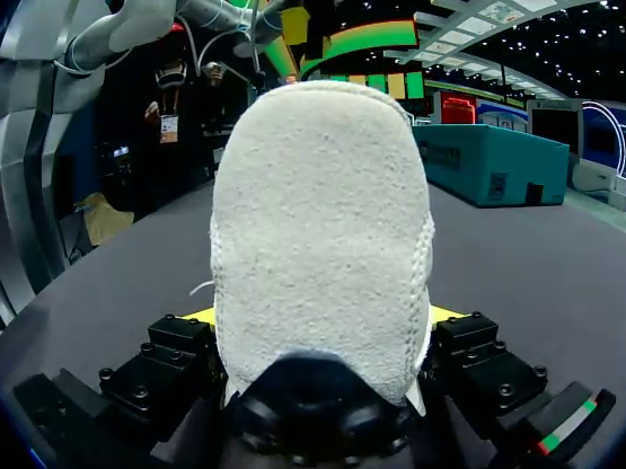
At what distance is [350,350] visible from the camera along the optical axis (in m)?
0.054

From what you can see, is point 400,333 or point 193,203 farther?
point 193,203

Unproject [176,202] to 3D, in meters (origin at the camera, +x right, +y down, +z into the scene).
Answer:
(-0.306, -0.067, 0.471)

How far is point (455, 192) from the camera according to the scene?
0.407m

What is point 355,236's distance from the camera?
0.055 m

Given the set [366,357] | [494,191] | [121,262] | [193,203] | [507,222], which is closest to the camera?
[366,357]

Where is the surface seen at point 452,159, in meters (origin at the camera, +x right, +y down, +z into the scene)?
(0.277, -0.146, 0.399)

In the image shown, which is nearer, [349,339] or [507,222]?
[349,339]

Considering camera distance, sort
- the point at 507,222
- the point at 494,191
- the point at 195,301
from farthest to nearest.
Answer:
1. the point at 494,191
2. the point at 507,222
3. the point at 195,301

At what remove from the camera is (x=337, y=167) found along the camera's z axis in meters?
0.056

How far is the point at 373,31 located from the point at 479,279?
7.872 meters

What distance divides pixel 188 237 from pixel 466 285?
0.317 metres

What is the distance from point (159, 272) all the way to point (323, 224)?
0.224 m

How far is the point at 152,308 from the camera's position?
0.509 feet

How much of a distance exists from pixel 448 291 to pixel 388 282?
0.463 ft

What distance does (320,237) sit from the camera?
5.6cm

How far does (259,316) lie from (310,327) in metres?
0.013

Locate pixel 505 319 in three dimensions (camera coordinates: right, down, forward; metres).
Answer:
(0.133, 0.063, 0.118)

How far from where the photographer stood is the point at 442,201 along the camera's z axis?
0.379m

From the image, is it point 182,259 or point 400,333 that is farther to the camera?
point 182,259

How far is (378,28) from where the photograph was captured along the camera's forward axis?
4.903 metres

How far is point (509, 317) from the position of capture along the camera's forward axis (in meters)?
0.119

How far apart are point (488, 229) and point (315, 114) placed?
30.6cm
